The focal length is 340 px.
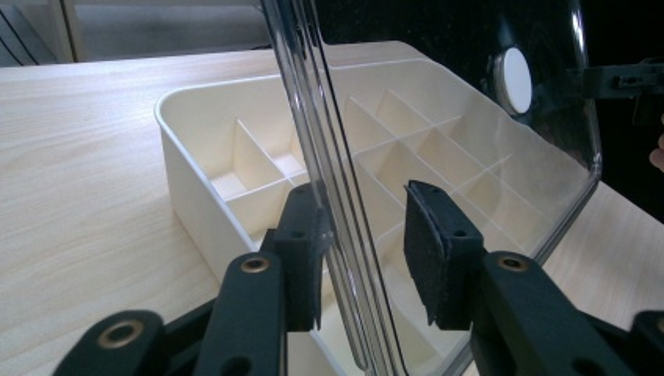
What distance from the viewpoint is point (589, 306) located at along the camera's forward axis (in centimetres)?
29.2

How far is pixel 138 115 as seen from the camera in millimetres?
279

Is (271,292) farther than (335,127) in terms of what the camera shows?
No

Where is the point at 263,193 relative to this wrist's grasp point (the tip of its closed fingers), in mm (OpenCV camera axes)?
(-51, -4, 92)

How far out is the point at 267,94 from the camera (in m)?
0.244

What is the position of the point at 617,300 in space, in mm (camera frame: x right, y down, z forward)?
(262, 102, 309)

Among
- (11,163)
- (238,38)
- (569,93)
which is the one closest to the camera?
(11,163)

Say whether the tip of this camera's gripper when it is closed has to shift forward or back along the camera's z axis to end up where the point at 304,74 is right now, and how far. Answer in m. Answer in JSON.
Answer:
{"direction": "back", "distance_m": 0.034}

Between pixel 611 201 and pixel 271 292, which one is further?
pixel 611 201

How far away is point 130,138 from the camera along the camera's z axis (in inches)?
10.23

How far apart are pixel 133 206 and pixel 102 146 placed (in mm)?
61

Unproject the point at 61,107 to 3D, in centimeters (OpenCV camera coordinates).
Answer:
(-20.9, -6.3, 26.0)

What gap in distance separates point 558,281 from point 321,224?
307mm

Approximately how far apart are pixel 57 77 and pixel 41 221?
14.9 cm

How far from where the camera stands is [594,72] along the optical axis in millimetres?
259

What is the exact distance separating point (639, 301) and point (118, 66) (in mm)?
534

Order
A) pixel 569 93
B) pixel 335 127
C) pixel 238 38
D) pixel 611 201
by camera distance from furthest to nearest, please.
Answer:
pixel 238 38
pixel 611 201
pixel 569 93
pixel 335 127

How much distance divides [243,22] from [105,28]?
0.655m

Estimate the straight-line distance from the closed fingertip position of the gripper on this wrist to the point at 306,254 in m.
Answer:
0.044

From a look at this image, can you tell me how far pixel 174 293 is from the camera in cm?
19.4

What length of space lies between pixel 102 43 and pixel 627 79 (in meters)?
1.704

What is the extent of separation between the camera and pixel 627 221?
41.2cm

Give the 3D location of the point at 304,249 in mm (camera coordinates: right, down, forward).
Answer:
(-6, 13, 73)

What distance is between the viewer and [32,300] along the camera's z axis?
0.171 metres

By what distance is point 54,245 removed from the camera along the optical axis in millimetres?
192

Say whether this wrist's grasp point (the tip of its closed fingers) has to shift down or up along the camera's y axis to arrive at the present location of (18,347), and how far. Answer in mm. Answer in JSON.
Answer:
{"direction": "down", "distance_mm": 66}

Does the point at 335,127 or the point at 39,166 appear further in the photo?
the point at 39,166
